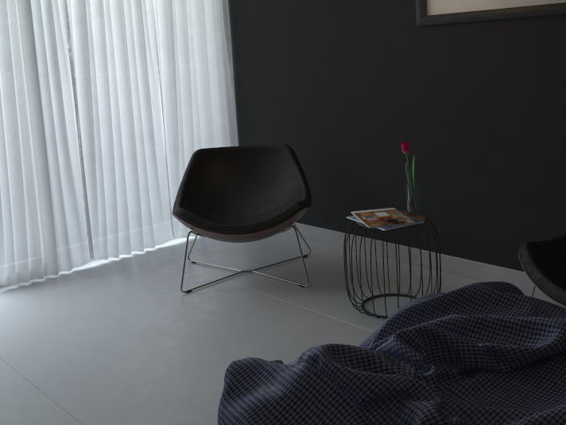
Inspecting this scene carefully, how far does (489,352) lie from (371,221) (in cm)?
171

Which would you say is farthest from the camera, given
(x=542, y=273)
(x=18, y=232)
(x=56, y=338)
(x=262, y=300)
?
(x=18, y=232)

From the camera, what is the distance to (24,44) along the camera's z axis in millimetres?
3904

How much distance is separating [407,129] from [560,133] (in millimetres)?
863

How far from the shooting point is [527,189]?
11.4 ft

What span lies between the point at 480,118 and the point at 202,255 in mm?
1919

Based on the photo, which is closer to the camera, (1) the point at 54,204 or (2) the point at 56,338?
(2) the point at 56,338

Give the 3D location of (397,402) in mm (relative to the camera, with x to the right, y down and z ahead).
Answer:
(219, 364, 1418)

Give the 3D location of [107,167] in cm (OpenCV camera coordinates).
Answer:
(-110, -28, 437)

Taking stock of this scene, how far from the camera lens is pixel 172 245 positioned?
4742mm

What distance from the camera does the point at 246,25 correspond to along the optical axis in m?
4.72

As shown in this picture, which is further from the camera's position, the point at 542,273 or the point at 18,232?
the point at 18,232

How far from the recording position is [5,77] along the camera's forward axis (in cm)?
384

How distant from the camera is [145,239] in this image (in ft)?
15.2

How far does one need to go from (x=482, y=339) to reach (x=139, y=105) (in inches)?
127

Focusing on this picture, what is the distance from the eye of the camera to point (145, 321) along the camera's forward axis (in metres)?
3.46

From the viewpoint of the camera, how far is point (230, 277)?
4.04 metres

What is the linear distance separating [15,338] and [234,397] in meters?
2.17

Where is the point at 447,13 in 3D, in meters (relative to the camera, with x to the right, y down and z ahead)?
(0.83, -1.00, 3.52)

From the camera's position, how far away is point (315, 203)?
4.58 metres

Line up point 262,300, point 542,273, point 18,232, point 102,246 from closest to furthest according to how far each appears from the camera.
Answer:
point 542,273
point 262,300
point 18,232
point 102,246

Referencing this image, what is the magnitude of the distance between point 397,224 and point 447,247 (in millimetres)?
756

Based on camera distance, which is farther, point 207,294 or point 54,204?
point 54,204
